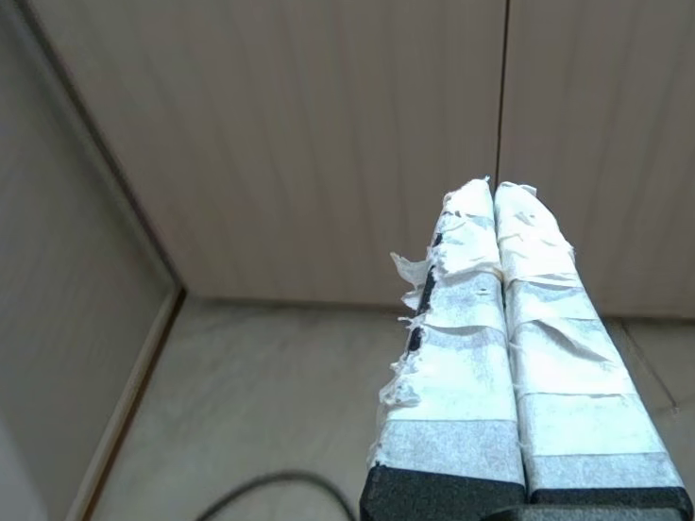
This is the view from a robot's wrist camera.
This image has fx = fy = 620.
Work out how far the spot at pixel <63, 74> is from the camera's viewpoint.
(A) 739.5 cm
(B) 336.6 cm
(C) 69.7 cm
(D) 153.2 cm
C
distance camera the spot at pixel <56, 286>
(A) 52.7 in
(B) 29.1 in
B
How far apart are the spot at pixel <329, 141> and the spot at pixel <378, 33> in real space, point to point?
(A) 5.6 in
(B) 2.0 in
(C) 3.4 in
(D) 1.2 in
A
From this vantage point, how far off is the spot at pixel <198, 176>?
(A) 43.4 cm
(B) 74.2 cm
B
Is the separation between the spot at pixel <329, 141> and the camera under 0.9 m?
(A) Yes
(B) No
A
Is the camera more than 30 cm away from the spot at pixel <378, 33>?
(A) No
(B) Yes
B
